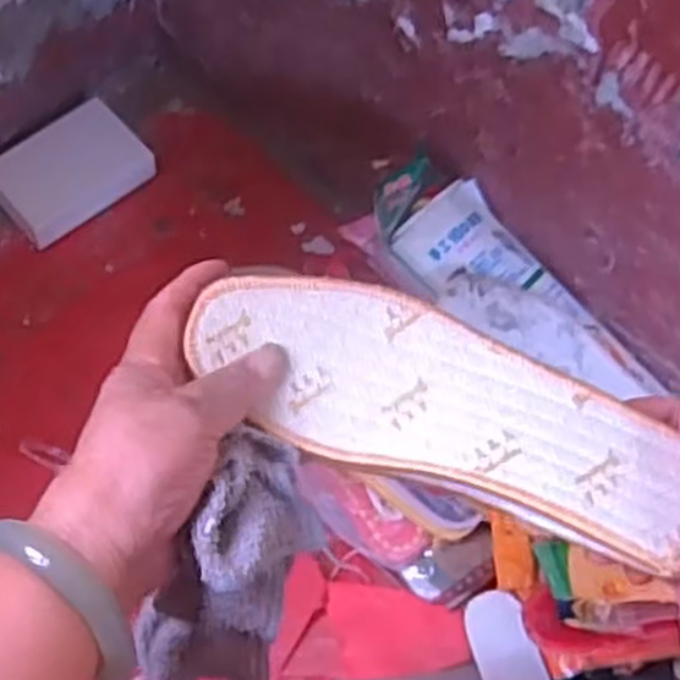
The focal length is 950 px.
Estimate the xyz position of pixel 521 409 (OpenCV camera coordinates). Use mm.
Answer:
(70, 28, 398)

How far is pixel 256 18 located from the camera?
3.067 ft

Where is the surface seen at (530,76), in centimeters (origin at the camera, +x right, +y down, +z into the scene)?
(13.4, -19.2, 74.1)

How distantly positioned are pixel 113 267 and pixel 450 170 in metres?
0.343

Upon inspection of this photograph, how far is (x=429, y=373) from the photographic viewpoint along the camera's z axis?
401 mm

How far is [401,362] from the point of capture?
0.403m

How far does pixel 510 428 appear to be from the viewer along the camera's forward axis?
1.293 feet

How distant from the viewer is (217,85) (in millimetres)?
1050

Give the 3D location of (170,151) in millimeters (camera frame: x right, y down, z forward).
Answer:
(-184, -201, 1014)

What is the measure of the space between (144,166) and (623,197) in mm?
483

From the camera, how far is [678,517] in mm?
394

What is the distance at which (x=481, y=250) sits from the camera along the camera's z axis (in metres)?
0.818

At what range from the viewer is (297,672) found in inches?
30.56

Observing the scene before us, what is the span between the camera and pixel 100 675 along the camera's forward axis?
32.5 cm
